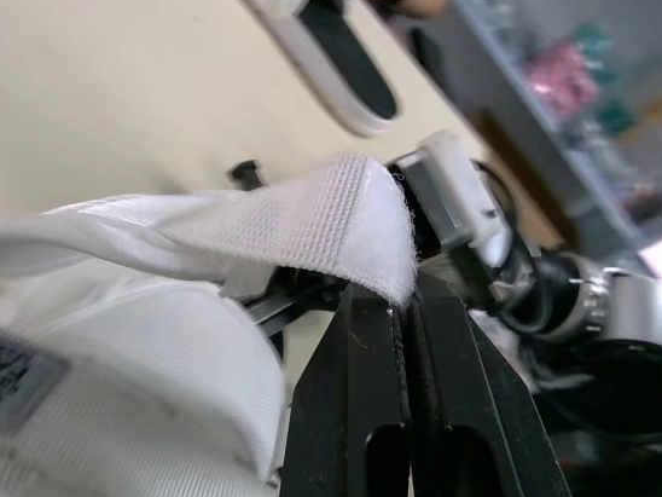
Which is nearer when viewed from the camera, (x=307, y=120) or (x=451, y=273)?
(x=451, y=273)

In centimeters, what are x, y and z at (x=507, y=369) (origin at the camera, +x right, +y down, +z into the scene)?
(2.5, 1.7, 6.7)

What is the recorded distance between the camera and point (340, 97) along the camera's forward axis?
0.386 meters

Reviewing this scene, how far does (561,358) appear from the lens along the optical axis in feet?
1.110

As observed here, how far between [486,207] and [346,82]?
248mm

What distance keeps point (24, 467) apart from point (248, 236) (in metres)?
0.074

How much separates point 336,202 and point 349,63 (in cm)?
35.9

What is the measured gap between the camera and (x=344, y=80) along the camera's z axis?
385mm

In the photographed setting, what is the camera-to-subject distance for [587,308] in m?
0.308

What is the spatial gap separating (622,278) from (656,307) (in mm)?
28

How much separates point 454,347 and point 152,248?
0.192ft

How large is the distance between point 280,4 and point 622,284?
0.332 metres

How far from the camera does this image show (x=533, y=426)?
0.197 feet

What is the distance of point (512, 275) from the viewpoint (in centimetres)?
29.8

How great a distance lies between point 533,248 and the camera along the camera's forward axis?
31.0cm

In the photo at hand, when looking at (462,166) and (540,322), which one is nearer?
(462,166)

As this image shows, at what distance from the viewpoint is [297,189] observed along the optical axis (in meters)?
0.093

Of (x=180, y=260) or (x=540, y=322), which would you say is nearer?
(x=180, y=260)

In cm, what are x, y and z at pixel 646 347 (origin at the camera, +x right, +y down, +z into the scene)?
(20.7, 6.5, 30.1)

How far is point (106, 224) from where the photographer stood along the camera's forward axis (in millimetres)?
89

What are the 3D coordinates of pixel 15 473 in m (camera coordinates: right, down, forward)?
(-0.068, 0.049, 0.104)

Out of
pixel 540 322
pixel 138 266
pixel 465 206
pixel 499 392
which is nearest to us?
pixel 499 392

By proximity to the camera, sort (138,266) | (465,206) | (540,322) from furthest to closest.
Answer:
(540,322)
(465,206)
(138,266)
